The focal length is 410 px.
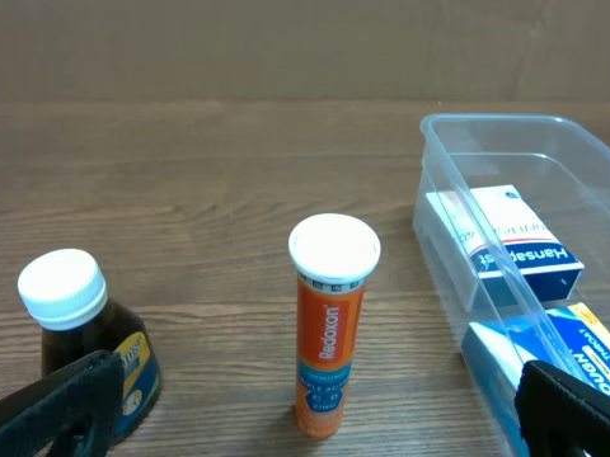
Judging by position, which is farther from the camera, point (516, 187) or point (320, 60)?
point (320, 60)

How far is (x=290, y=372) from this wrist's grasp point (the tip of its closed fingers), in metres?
0.174

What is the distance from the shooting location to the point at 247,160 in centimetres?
45.7

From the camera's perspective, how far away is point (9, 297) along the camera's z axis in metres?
0.302

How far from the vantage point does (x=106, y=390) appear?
9.0cm

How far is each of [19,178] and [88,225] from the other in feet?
0.397

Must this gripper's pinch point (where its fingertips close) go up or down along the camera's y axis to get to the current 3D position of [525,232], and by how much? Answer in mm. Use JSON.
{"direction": "up", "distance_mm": 31}

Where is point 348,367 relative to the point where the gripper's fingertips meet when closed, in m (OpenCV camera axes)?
(0.017, 0.028, 0.089)

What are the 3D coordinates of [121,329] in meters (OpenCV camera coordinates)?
(-0.088, 0.048, 0.199)

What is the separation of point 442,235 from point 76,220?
12.27 inches

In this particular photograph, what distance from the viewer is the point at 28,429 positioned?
6.7 centimetres

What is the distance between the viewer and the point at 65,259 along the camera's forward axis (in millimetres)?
178

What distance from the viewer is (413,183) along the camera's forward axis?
0.431 metres

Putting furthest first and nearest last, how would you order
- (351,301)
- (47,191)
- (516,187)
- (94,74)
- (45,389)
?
(94,74) > (47,191) > (516,187) > (351,301) > (45,389)

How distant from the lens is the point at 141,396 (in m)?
0.225

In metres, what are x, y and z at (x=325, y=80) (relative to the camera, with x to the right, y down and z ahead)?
(0.030, -0.209, 0.583)

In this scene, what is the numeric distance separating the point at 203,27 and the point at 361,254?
491mm

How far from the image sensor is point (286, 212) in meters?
0.387

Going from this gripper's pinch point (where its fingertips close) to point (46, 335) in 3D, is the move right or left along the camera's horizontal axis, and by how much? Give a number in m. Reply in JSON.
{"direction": "left", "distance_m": 0.115}

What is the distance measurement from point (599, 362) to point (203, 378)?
0.230m

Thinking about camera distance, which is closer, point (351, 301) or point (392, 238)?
point (351, 301)

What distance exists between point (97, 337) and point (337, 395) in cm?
11.3

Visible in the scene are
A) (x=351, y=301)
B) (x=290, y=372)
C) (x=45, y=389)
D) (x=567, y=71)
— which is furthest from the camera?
(x=567, y=71)

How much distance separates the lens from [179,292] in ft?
1.016

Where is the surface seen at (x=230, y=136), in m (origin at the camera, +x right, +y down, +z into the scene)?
(-0.089, -0.111, 0.500)

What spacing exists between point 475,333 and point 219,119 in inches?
16.17

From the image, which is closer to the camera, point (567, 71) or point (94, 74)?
point (94, 74)
